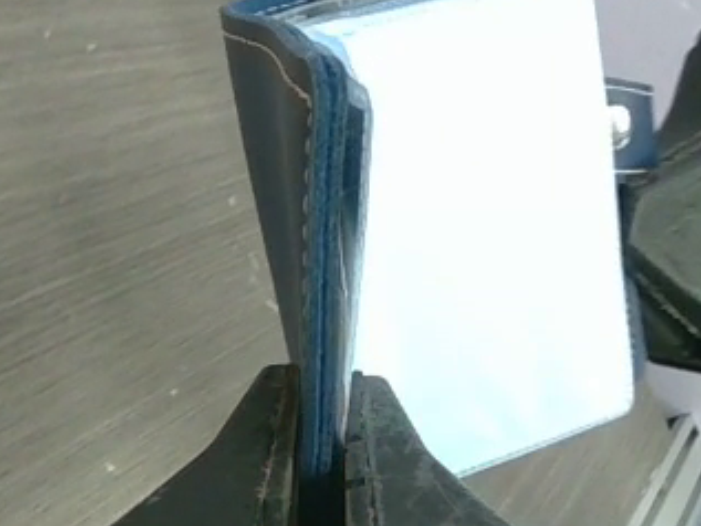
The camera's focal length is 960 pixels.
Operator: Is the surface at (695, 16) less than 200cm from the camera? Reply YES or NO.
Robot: YES.
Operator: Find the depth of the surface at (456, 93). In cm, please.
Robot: 18
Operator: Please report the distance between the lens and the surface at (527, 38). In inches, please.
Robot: 7
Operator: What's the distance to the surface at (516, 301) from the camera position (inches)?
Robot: 8
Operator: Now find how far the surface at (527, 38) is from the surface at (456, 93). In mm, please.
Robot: 18
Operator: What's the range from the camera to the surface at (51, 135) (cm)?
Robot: 37
